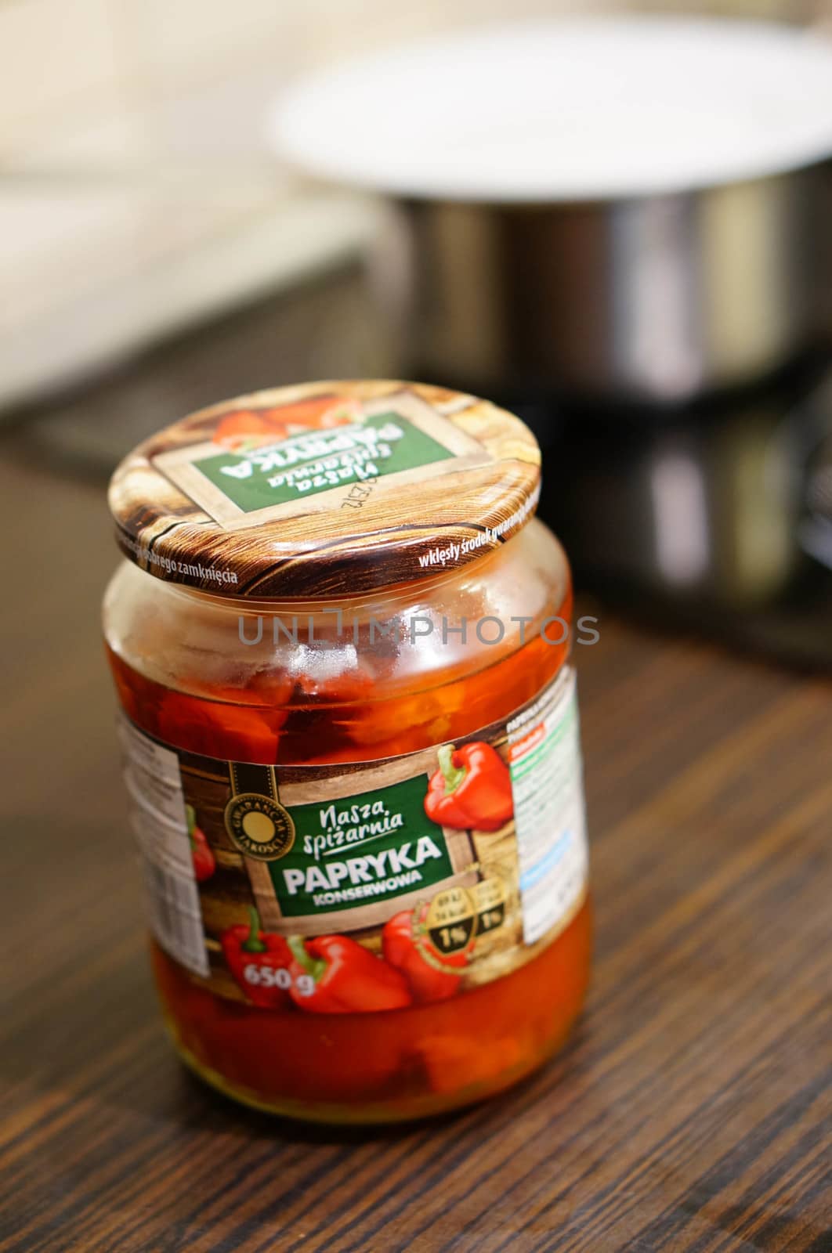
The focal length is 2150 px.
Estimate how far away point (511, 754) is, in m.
0.427
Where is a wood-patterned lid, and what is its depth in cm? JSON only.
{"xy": [327, 489], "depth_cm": 42.0}
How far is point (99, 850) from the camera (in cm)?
54.3
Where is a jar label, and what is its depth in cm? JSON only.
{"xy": [365, 864], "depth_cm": 42.0}
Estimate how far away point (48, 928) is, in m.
0.517
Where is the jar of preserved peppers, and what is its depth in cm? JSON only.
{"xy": [350, 747], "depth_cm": 41.5}
